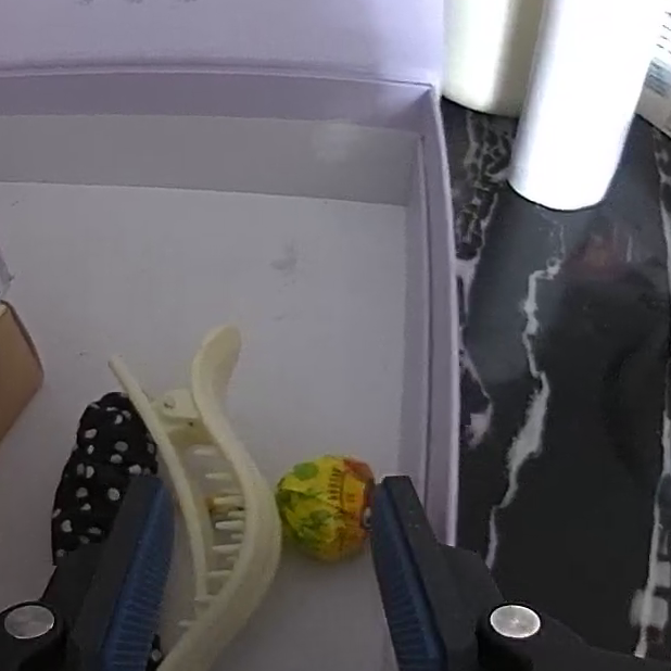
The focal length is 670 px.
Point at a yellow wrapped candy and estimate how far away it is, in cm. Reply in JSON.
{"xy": [328, 509], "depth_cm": 15.3}
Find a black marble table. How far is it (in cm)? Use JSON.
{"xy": [610, 443], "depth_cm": 18.9}
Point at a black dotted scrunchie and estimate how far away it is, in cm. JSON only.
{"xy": [99, 467], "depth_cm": 16.0}
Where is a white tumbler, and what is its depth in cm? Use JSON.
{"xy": [591, 41], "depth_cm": 20.4}
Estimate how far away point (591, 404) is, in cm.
19.8
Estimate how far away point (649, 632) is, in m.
0.149
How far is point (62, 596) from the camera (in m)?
0.084
